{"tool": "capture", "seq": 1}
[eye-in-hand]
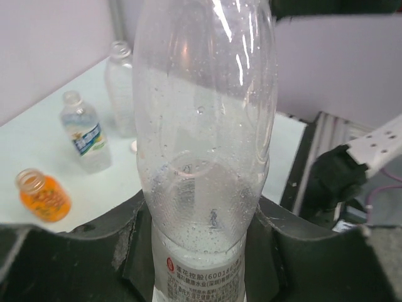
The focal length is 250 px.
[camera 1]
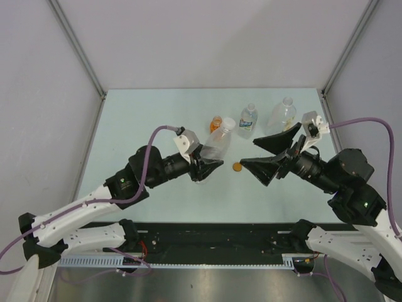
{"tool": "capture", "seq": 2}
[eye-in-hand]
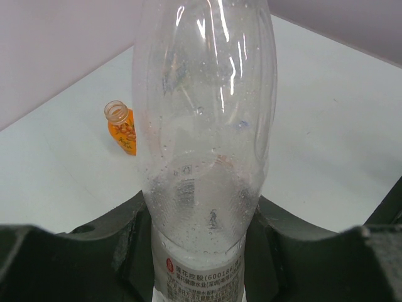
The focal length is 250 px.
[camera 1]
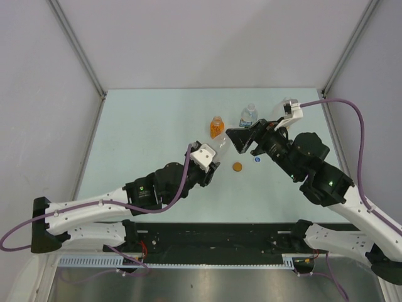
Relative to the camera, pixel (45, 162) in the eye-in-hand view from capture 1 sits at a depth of 0.56 m.
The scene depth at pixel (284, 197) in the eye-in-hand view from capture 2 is 0.42 m.
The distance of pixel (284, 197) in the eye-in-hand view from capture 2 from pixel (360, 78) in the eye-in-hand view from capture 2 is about 0.33 m.
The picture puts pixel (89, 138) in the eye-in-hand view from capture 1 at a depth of 0.47 m.
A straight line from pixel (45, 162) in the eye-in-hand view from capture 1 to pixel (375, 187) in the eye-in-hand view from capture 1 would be 0.78 m long.
